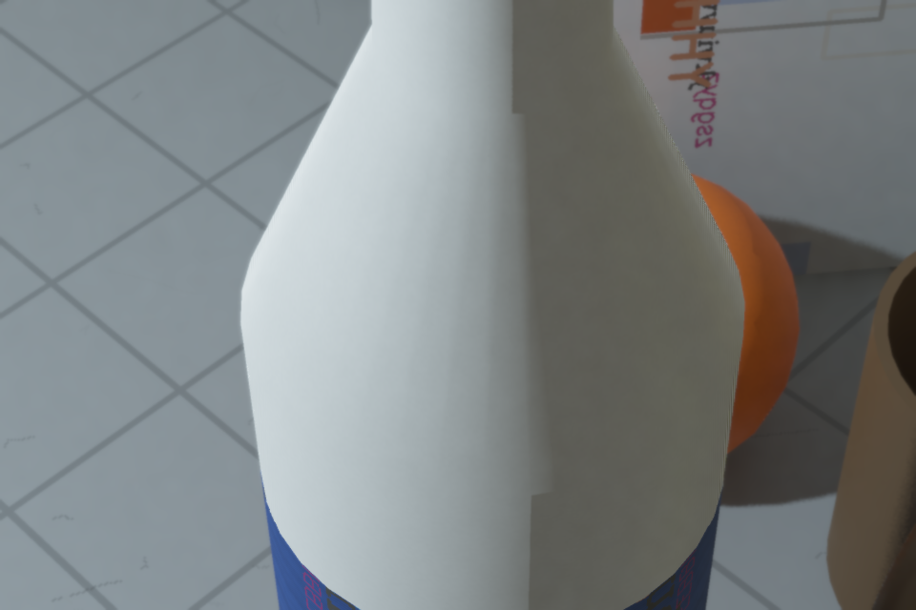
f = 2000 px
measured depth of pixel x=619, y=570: 29.8 cm.
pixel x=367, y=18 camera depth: 64.0 cm.
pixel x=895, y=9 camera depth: 49.3 cm.
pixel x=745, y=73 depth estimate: 50.3 cm.
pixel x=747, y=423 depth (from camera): 48.2 cm.
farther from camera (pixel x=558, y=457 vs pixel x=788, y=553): Pixel x=788, y=553.
